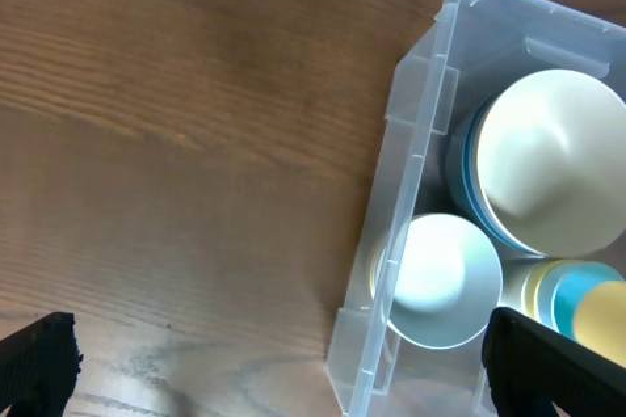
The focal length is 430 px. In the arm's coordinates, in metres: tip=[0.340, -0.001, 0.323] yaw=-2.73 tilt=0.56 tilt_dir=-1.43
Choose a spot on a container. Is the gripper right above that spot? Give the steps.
Container: at (503, 34)
Going straight down, the gripper lands at: (213, 242)
Gap right in the picture ≈ 0.258 m
Gap up in the picture ≈ 0.193 m
Picture right, in the arm's axes = (cos(yaw), sin(yaw)) = (cos(-2.73), sin(-2.73)) = (-0.916, -0.400)
Picture up, in the arm's axes = (-sin(yaw), cos(yaw)) = (0.400, -0.916)
Move = gap right × picture right + gap up × picture up = 0.258 × (-0.916, -0.400) + 0.193 × (0.400, -0.916) = (-0.159, -0.280) m
Target = tip + move = (0.340, -0.001) + (-0.159, -0.280) = (0.181, -0.281) m
Distance to move = √((-0.159)² + (-0.280)²) = 0.322 m
Lined up (within 0.02 m)? 0.322 ≥ 0.02, so no
